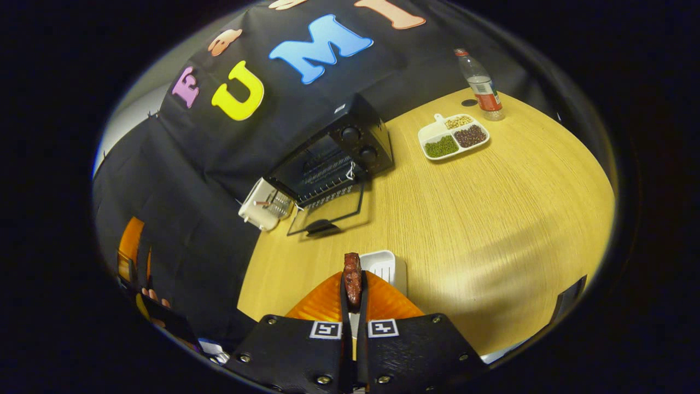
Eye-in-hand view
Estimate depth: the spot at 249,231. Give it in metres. Estimated at 1.195 m.
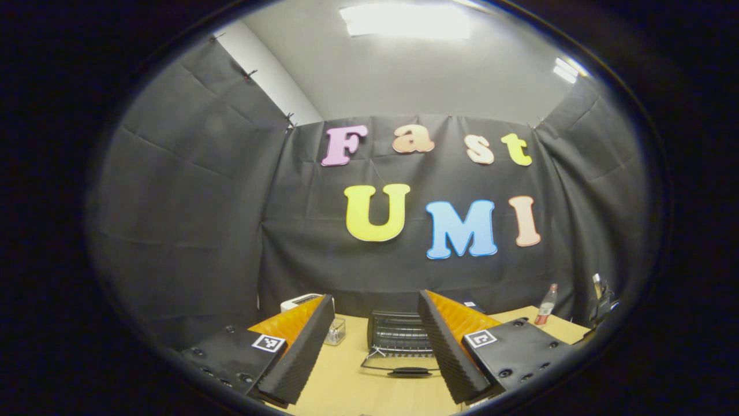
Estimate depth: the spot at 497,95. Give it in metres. Estimated at 1.498 m.
